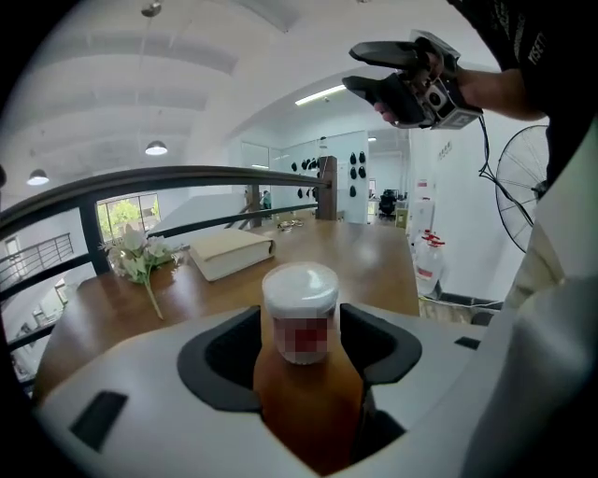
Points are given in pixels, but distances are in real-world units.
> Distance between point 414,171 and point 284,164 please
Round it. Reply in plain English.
The direct distance between point 414,171 and point 284,164 works out to 3.3 metres.
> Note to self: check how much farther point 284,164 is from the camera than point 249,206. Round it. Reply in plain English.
Measured from the camera, point 284,164 sits behind point 249,206 by 1.6 metres.
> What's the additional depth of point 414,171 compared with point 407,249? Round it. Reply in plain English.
With point 407,249 set to zero depth, point 414,171 sits at 1.8 metres.
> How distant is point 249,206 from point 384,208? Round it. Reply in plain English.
A straight line from point 384,208 to point 249,206 would be 5.0 metres long.
